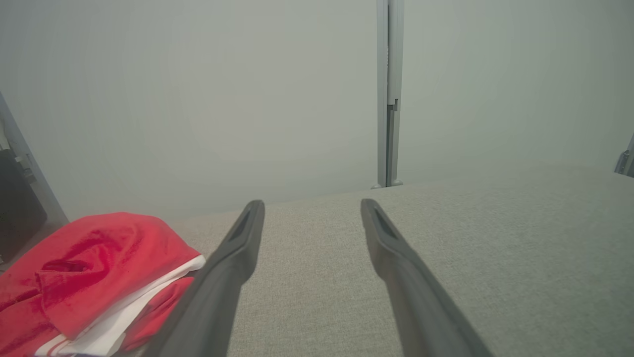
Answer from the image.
The image puts the spot at pixel (96, 167) at a depth of 26 inches.
The spot at pixel (456, 235) and the spot at pixel (489, 257) sit about 2 inches from each other.
In the comparison between the spot at pixel (77, 238) and the spot at pixel (228, 121), the closer to the camera is the spot at pixel (77, 238).
The distance from the camera to the spot at pixel (456, 235) comes out to 13 inches.
The spot at pixel (566, 229) has a depth from the camera of 12 inches.
The spot at pixel (489, 257) lies at roughly 11 inches from the camera.
From the viewpoint of this photo, the spot at pixel (552, 256) is 10 inches away.
